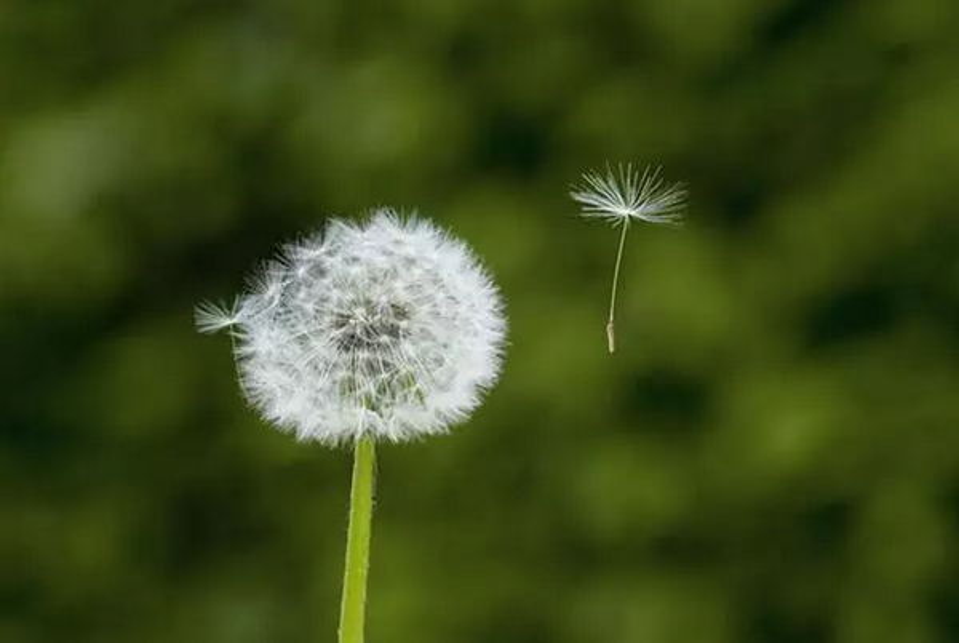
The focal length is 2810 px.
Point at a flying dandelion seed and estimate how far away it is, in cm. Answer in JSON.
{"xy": [628, 208], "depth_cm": 38.3}
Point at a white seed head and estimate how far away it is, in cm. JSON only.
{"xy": [366, 331], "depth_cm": 34.3}
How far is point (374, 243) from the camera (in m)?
0.35
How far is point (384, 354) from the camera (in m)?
0.34
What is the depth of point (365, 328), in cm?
34.3
